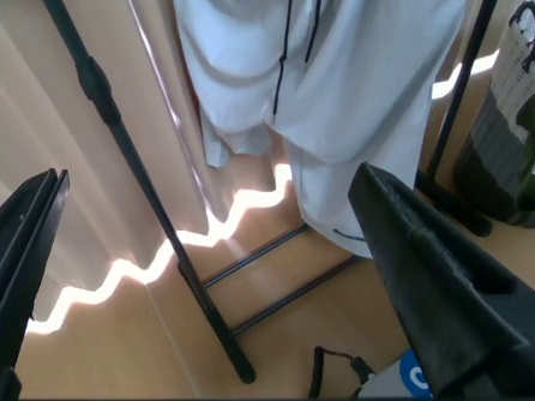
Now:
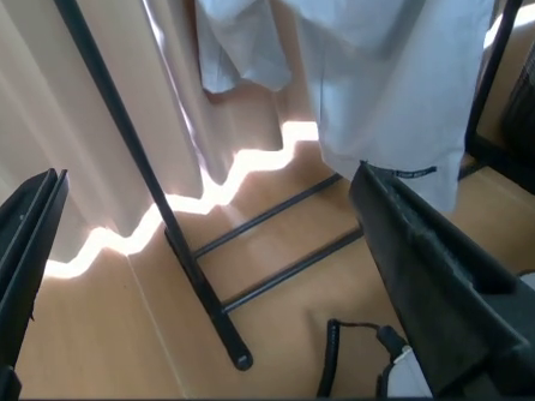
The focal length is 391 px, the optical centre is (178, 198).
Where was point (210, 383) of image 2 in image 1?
[222, 395]
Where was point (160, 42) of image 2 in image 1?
[178, 124]
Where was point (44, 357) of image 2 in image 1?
[82, 375]
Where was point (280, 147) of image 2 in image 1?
[273, 188]
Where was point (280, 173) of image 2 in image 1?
[273, 210]
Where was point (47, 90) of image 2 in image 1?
[90, 172]
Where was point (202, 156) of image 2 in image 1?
[207, 201]
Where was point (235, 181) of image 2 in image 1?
[235, 218]
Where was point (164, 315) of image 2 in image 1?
[181, 338]
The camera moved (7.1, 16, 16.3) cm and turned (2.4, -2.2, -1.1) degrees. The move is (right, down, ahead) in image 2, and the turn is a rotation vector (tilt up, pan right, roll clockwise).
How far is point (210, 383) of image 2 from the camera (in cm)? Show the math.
Same point in image 1: (222, 395)
Lens distortion: small
With the camera's turn undone = (222, 395) rotated by (-2.4, 2.2, 1.1) degrees = (234, 418)
Disparity in y = 418 − 383 = 35 px
Pixels from centre = 418 − 198 = 220 px
Depth = (focal length × move down − pixels from centre × move ahead) / disparity = (391 × 16 − 220 × 16.3) / 35 = (6256 − 3586) / 35 = 2670 / 35 = 76.3 cm
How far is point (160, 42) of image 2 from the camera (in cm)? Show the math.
Same point in image 1: (178, 124)
Lens distortion: small
With the camera's turn undone = (178, 124) rotated by (-2.4, 2.2, 1.1) degrees = (194, 141)
Disparity in y = 141 − 42 = 99 px
Pixels from centre = 141 − 198 = -57 px
Depth = (focal length × move down − pixels from centre × move ahead) / disparity = (391 × 16 − (-57) × 16.3) / 99 = (6256 − (-929.1)) / 99 = 7185.1 / 99 = 72.6 cm
